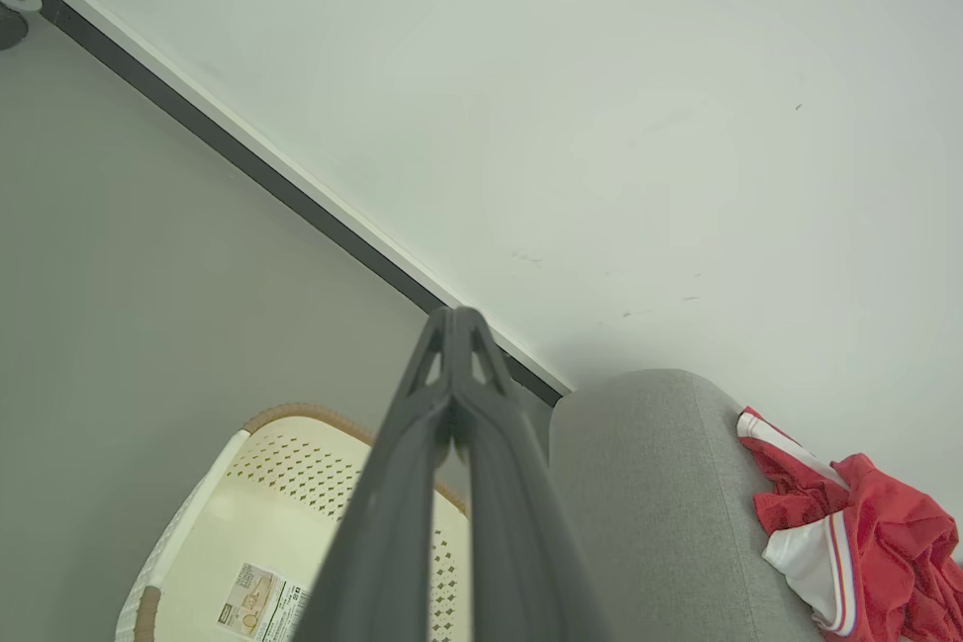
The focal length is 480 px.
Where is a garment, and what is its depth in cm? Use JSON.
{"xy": [863, 534], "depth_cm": 45.9}
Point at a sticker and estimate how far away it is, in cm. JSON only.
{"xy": [264, 605], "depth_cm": 46.5}
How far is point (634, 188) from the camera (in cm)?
64.7
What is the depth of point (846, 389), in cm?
82.3
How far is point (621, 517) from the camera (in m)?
0.58
